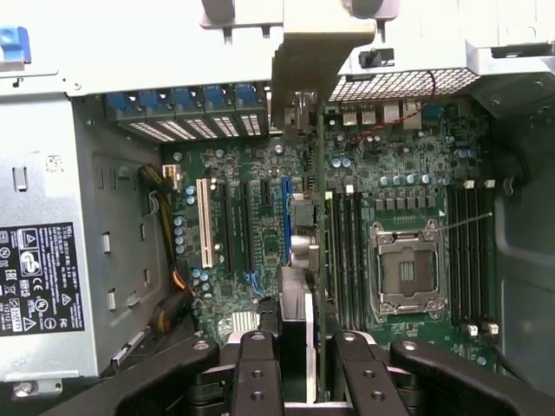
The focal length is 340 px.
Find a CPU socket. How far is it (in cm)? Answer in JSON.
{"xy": [408, 282], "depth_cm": 34.0}
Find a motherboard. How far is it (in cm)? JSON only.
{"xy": [408, 207], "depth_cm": 33.7}
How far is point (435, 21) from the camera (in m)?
0.351
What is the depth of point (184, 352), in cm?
9.9
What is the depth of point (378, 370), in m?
0.089
